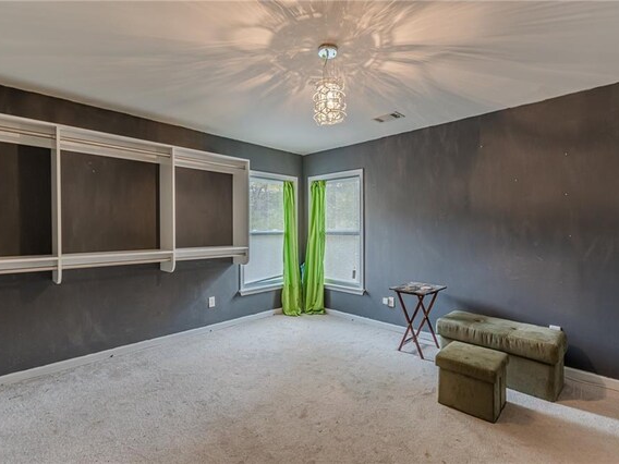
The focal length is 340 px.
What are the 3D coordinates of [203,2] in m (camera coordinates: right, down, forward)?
(-0.56, -1.20, 1.78)

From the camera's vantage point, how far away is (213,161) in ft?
13.3

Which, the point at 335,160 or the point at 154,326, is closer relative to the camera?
the point at 154,326

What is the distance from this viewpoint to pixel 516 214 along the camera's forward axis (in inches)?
127

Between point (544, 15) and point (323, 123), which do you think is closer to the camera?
point (544, 15)

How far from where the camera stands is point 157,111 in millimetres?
3494

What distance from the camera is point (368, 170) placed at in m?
4.51

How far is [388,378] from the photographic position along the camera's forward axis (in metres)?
2.95

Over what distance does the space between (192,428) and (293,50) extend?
261 centimetres

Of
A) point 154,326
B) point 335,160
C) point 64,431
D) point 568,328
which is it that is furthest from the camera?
point 335,160

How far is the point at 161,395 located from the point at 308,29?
285 cm

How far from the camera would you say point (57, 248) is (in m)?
2.93

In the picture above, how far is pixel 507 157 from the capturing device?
3.27 m

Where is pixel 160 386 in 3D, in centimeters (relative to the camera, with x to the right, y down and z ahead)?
(-125, 130, 286)

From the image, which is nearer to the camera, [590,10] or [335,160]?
[590,10]

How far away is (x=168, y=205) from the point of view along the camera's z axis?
3693 mm

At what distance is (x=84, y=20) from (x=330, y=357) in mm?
3250

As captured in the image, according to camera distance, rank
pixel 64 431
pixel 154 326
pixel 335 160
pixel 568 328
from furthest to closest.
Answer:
pixel 335 160
pixel 154 326
pixel 568 328
pixel 64 431

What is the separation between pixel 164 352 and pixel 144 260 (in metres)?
1.00

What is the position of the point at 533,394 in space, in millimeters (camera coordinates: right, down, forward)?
(1761, 1279, 2591)

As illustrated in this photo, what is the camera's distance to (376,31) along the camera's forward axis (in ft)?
6.58

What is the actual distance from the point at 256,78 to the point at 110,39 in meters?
0.98

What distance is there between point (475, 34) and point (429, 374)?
2.68m
